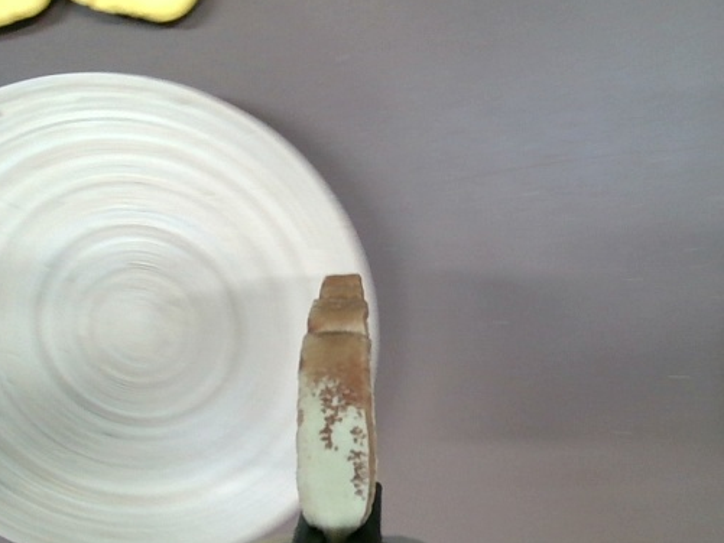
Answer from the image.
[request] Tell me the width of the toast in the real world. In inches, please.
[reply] 0.7
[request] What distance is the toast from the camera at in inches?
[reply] 5.3
